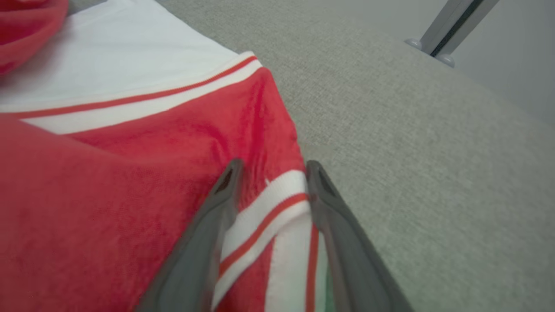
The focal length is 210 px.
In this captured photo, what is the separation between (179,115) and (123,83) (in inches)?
1.48

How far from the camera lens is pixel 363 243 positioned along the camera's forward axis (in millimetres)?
66

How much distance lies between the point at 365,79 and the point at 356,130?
48 millimetres

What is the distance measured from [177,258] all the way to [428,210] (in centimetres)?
10.9

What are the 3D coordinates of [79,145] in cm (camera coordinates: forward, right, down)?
(9.0, -8.6, -0.3)

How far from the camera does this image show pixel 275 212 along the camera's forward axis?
87mm

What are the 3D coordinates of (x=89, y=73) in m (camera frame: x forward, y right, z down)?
(0.111, -0.100, -0.042)

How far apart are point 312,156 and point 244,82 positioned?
58 mm

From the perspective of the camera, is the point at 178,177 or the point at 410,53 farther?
the point at 410,53

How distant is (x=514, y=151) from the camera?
139mm

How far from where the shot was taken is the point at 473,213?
0.105 meters

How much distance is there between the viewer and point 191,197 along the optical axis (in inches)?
3.54

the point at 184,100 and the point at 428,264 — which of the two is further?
the point at 184,100

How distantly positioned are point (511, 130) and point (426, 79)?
2.86 inches

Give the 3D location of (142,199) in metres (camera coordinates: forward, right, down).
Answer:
(0.085, -0.054, 0.019)

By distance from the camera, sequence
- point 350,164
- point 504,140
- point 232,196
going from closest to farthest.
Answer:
point 232,196
point 350,164
point 504,140

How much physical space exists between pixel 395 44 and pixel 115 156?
0.214 meters

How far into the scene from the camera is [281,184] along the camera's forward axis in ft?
0.301

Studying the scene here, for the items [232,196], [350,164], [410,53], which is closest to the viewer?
[232,196]

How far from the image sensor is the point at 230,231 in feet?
0.281

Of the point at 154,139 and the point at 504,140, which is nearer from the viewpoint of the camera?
the point at 154,139

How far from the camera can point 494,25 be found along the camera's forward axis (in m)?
0.333

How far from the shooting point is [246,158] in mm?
103
